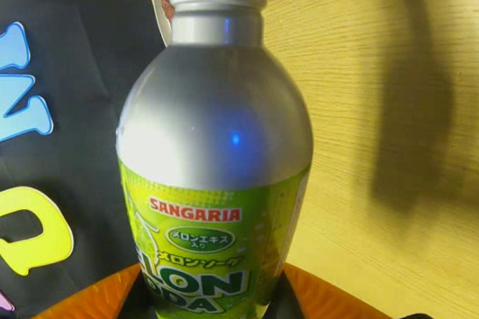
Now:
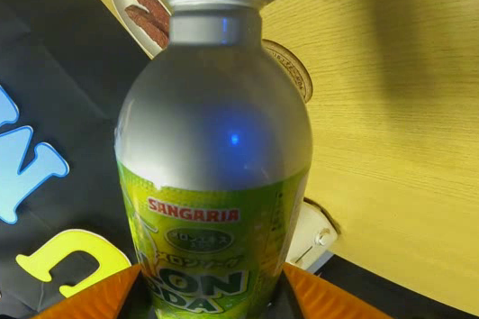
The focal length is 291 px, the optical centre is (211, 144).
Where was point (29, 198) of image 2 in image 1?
[3, 143]
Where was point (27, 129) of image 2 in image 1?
[30, 78]
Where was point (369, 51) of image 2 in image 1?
[366, 103]
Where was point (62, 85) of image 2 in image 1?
[79, 50]
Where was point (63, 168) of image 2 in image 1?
[47, 127]
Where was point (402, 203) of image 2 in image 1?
[343, 271]
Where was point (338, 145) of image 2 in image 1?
[302, 192]
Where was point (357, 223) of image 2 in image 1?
hidden
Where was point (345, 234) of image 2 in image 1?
hidden
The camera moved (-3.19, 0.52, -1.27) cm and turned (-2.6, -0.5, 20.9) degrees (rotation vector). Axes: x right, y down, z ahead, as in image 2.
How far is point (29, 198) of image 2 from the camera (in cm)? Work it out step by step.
Match in image 1: (3, 143)
Lens distortion: too large to triangulate
Depth ≈ 64.2 cm
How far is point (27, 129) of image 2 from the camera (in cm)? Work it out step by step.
Match in image 1: (30, 78)
Lens distortion: too large to triangulate
Depth ≈ 62.5 cm
